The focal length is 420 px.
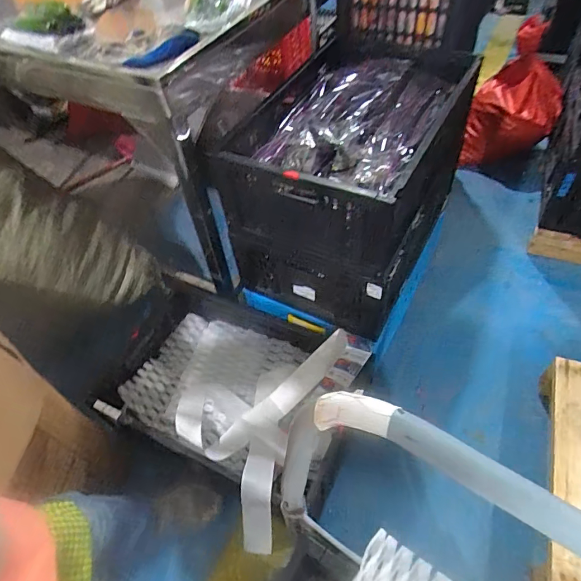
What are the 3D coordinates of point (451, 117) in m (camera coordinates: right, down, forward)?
(0.357, -0.385, 0.943)

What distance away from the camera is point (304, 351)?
3.635 ft

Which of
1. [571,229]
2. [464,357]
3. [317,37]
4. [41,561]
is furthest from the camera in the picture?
[317,37]

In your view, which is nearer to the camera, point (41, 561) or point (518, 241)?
point (41, 561)

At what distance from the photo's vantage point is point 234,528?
984 millimetres

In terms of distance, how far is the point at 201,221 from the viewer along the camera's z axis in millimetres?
1036

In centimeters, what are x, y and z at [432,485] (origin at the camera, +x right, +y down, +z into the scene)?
(34.1, 46.7, 101.7)

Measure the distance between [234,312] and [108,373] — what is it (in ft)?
1.195

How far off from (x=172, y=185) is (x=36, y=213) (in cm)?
82.3

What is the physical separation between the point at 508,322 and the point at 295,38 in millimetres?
1673

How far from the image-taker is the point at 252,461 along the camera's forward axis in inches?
35.08

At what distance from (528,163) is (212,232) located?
4.886 feet

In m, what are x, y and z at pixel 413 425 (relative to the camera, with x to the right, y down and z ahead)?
(0.097, 0.107, 0.335)

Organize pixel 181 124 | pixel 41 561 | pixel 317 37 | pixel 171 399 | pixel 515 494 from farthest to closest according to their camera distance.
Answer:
pixel 317 37 → pixel 171 399 → pixel 181 124 → pixel 41 561 → pixel 515 494

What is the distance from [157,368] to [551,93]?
65.11 inches

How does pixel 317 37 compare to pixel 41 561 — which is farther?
pixel 317 37

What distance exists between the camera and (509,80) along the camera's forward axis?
1.645 metres

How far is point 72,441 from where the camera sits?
878 millimetres

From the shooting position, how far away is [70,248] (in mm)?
1096

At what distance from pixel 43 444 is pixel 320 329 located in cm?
66.4

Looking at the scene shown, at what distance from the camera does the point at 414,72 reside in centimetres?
100.8

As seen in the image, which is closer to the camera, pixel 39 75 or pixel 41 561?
pixel 41 561

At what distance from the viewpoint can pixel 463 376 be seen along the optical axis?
121.3 cm
